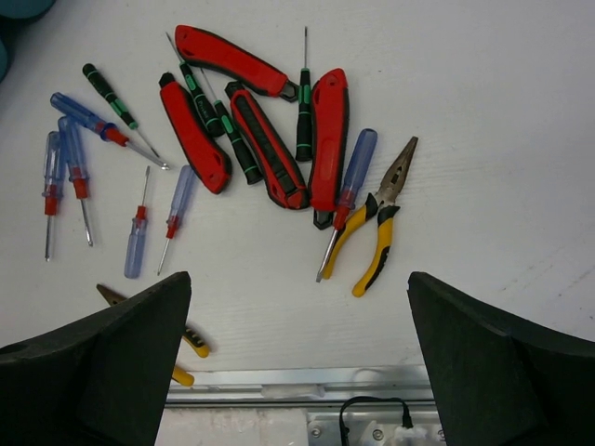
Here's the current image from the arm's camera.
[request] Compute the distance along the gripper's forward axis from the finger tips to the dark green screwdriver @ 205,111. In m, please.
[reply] Approx. 0.275 m.
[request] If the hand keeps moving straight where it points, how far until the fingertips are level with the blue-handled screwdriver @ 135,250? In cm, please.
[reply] 17.6 cm from the fingertips.
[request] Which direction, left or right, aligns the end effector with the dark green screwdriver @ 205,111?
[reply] Easy: left.
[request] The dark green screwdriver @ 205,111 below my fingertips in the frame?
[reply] No.
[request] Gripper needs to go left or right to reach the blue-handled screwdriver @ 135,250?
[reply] From what I can see, left.
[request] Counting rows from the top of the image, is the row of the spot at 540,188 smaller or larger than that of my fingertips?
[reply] The row number is smaller for the spot at 540,188.
